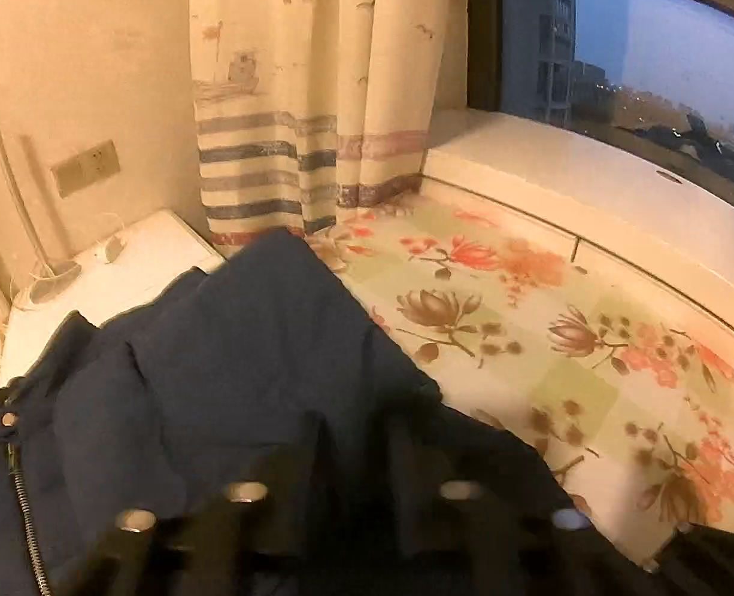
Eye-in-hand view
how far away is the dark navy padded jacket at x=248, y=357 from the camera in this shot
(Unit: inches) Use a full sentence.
The distance from the camera to the dark navy padded jacket at x=248, y=357 is 5.9 inches.
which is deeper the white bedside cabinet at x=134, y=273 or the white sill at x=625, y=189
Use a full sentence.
Comparing the white sill at x=625, y=189 and the white bedside cabinet at x=134, y=273, the more distant object is the white bedside cabinet.
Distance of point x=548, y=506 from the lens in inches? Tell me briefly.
The distance between the lens and point x=548, y=506 is 5.4 inches.
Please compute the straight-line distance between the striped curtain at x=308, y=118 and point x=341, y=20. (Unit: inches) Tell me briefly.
The striped curtain at x=308, y=118 and point x=341, y=20 are 8.6 inches apart.
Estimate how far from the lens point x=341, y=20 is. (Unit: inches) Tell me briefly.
From the lens, point x=341, y=20 is about 12.4 inches away.
